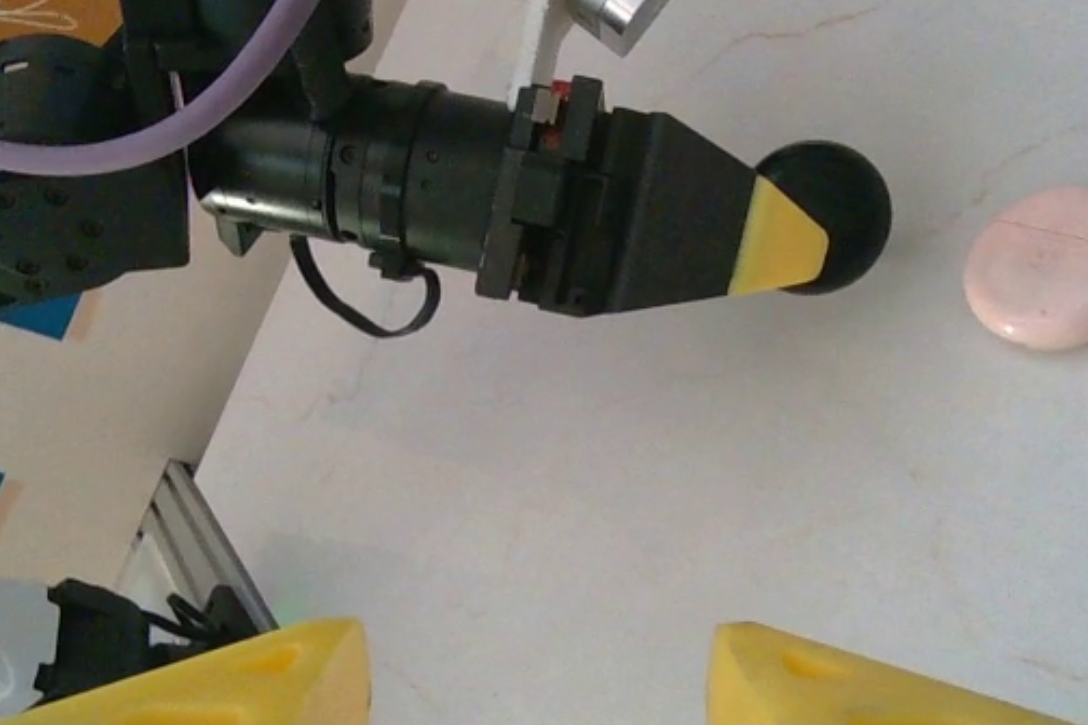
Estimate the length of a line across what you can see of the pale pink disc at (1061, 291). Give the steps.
Actual size ~ 4.8 cm
Edge pixels: (1061, 188), (1061, 348)
Size in the image = 348 - 188 = 160 px
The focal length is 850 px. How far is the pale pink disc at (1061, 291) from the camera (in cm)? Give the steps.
Depth = focal length * actual size / size in the image = 850 * 4.8 / 160 = 25.5 cm
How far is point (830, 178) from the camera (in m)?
0.264
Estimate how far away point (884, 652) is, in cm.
26.4
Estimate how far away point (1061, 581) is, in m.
0.235
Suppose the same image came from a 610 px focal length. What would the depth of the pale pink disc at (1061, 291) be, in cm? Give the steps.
Depth = focal length * actual size / size in the image = 610 * 4.8 / 160 = 18.3 cm
